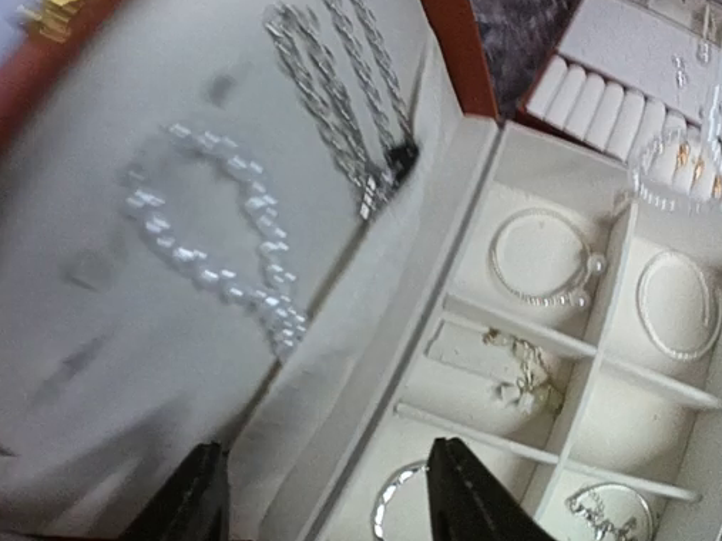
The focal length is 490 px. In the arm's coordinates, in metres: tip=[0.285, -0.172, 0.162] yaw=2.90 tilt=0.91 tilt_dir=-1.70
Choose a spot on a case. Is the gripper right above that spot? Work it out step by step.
Case: at (47, 395)
Where the gripper would land: (365, 453)
Gap right in the image ~ -0.060 m
Gap up in the image ~ 0.011 m
Image right, in the arm's axes = (cos(yaw), sin(yaw)) = (cos(2.90), sin(2.90)) = (-0.971, 0.239)
Image up, in the arm's axes = (-sin(yaw), cos(yaw)) = (-0.239, -0.971)
Move = gap right * image right + gap up * image up = -0.060 * (-0.971, 0.239) + 0.011 * (-0.239, -0.971) = (0.056, -0.025) m
New position = tip + move = (0.285, -0.172) + (0.056, -0.025) = (0.341, -0.197) m
Length of the move = sqrt(0.056**2 + (-0.025)**2) = 0.061 m
Lined up (within 0.02 m)? 0.061 >= 0.02, so no
